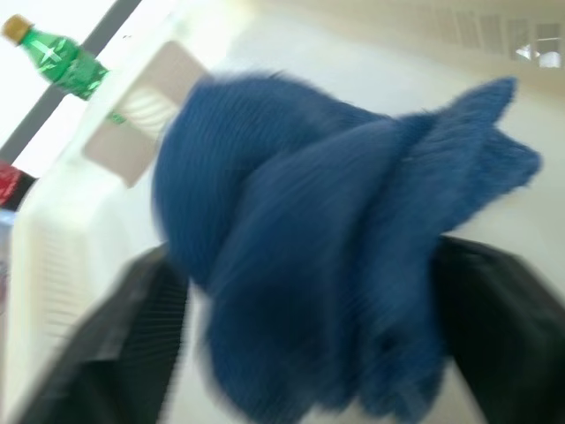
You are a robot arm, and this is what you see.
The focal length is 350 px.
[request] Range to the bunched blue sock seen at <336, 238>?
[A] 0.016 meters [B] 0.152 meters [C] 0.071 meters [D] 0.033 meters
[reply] C
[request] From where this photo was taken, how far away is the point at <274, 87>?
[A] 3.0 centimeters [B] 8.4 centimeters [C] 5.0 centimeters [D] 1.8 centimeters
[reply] B
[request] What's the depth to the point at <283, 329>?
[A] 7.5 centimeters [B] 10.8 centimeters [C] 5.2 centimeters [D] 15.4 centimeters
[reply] A
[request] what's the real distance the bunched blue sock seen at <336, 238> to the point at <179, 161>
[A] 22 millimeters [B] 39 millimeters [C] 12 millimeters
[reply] B
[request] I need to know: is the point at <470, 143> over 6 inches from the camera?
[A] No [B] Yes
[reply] A
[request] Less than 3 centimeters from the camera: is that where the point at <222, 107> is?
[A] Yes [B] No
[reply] B
